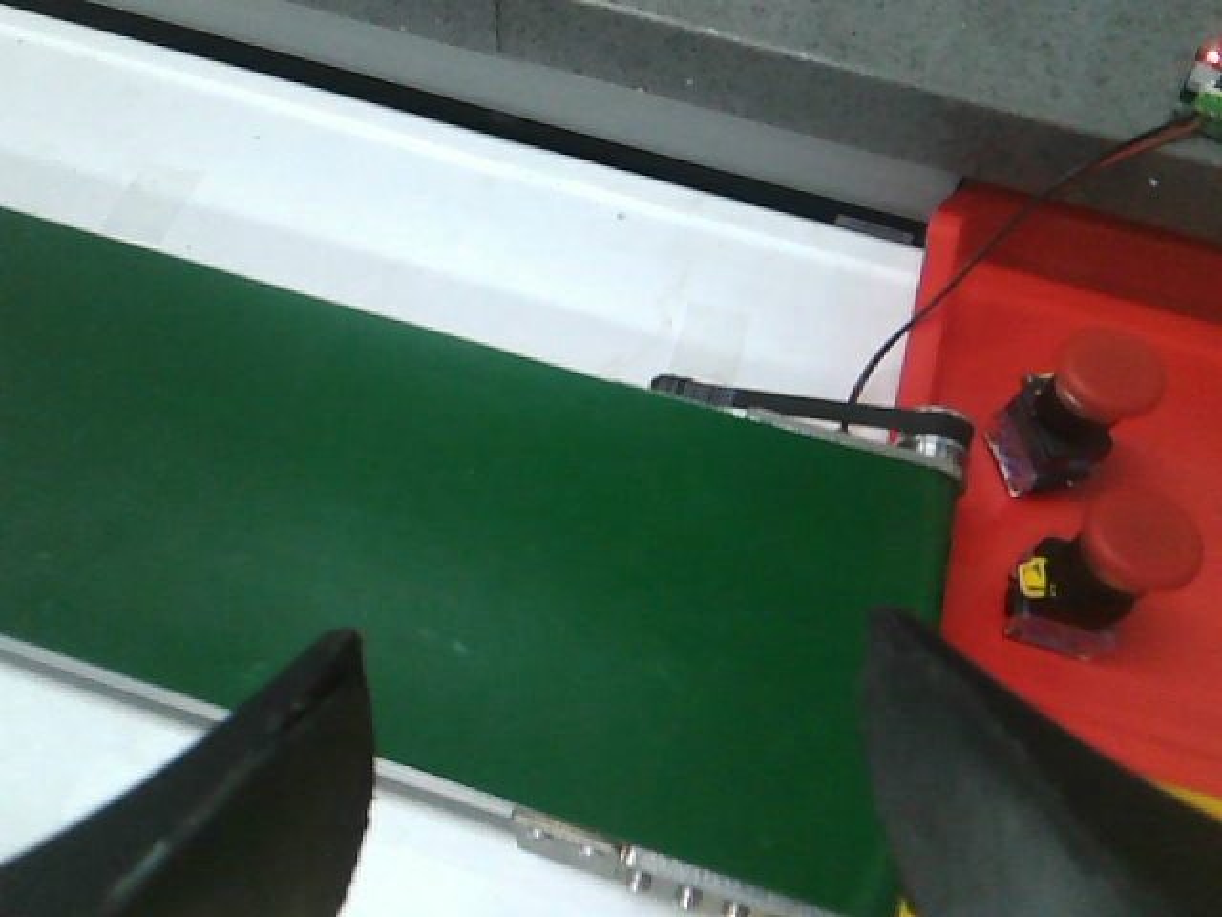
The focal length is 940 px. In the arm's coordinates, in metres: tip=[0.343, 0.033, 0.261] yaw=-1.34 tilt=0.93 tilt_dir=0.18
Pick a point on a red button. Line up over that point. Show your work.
Red button: pixel (1142, 545)
Going straight down, the gripper lands at: (590, 887)
Offset right in the picture: about 0.176 m
Offset up in the picture: about 0.098 m
Picture right, in the arm's axes = (cos(yaw), sin(yaw)) = (cos(-1.34), sin(-1.34)) = (0.229, -0.973)
Picture up, in the arm's axes = (-sin(yaw), cos(yaw)) = (0.973, 0.229)
Move = offset right * picture right + offset up * picture up = 0.176 * (0.229, -0.973) + 0.098 * (0.973, 0.229) = (0.136, -0.149) m
Target = tip + move = (0.343, 0.033) + (0.136, -0.149) = (0.479, -0.116) m
Length of the move = sqrt(0.136^2 + (-0.149)^2) = 0.202 m
Lined up already (within 0.02 m)? 0.202 >= 0.02, so no
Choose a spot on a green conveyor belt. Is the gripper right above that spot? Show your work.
Green conveyor belt: pixel (608, 587)
Going straight down, the gripper lands at: (590, 887)
Offset right in the picture: about 0.005 m
Offset up in the picture: about 0.086 m
Picture right, in the arm's axes = (cos(yaw), sin(yaw)) = (cos(-1.34), sin(-1.34)) = (0.229, -0.973)
Picture up, in the arm's axes = (-sin(yaw), cos(yaw)) = (0.973, 0.229)
Move = offset right * picture right + offset up * picture up = 0.005 * (0.229, -0.973) + 0.086 * (0.973, 0.229) = (0.085, 0.015) m
Target = tip + move = (0.343, 0.033) + (0.085, 0.015) = (0.428, 0.048) m
Length of the move = sqrt(0.085^2 + 0.015^2) = 0.086 m
Lined up (within 0.02 m)? 0.086 >= 0.02, so no
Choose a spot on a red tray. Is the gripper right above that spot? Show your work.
Red tray: pixel (1079, 268)
Going straight down, the gripper lands at: (590, 887)
Offset right in the picture: about 0.230 m
Offset up in the picture: about 0.269 m
Picture right, in the arm's axes = (cos(yaw), sin(yaw)) = (cos(-1.34), sin(-1.34)) = (0.229, -0.973)
Picture up, in the arm's axes = (-sin(yaw), cos(yaw)) = (0.973, 0.229)
Move = offset right * picture right + offset up * picture up = 0.230 * (0.229, -0.973) + 0.269 * (0.973, 0.229) = (0.314, -0.162) m
Target = tip + move = (0.343, 0.033) + (0.314, -0.162) = (0.657, -0.129) m
Length of the move = sqrt(0.314^2 + (-0.162)^2) = 0.353 m
Lined up (within 0.02 m)? 0.353 >= 0.02, so no
